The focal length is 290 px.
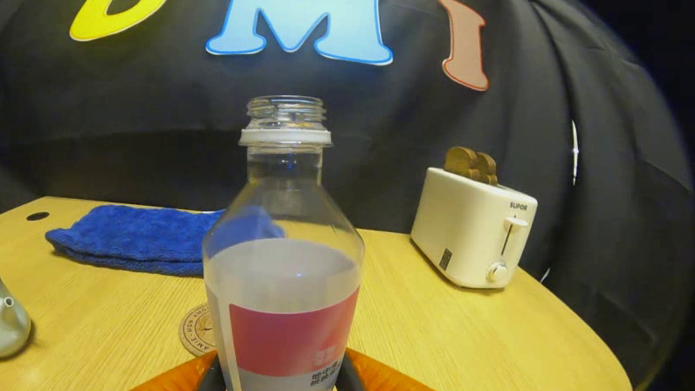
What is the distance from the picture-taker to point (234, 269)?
0.07 meters

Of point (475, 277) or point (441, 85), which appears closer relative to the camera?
point (475, 277)

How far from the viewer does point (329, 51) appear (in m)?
0.48

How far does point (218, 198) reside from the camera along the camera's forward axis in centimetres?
51.1

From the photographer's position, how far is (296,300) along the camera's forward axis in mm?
71

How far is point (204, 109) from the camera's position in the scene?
1.534 feet

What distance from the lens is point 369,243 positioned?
483 millimetres

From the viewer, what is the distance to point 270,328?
6.9 cm

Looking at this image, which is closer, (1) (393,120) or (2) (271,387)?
(2) (271,387)

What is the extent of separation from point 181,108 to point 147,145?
0.372 ft

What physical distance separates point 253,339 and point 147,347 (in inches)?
6.46

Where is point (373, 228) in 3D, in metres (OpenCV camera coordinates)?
(0.053, 0.073, 0.564)

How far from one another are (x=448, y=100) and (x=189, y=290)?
592 millimetres

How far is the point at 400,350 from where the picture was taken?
0.682ft

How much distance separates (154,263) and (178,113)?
36.3 cm

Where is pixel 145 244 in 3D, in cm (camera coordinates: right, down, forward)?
(-23.9, 6.1, 26.6)

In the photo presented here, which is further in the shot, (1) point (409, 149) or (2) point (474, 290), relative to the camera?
(1) point (409, 149)

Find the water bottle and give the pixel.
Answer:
(283, 279)

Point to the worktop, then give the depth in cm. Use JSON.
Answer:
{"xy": [469, 351], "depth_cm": 21.3}
